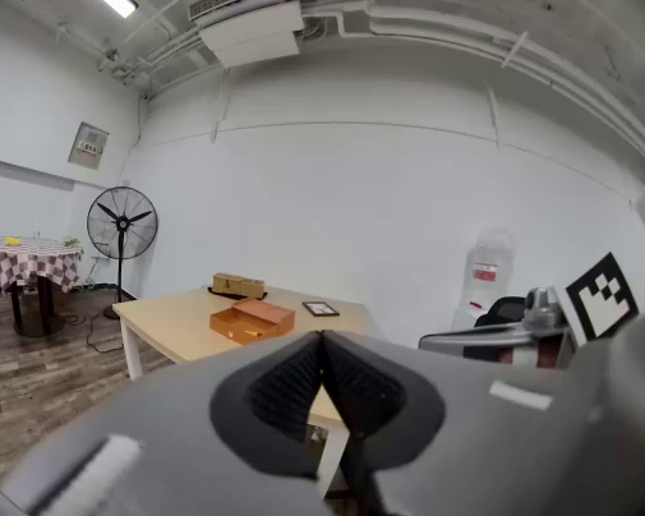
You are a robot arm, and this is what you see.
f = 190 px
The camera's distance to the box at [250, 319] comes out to 0.74 meters.
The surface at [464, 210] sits 1.15 meters from the camera.
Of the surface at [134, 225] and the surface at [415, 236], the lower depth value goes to the surface at [415, 236].
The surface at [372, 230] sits 1.28 meters from the camera.
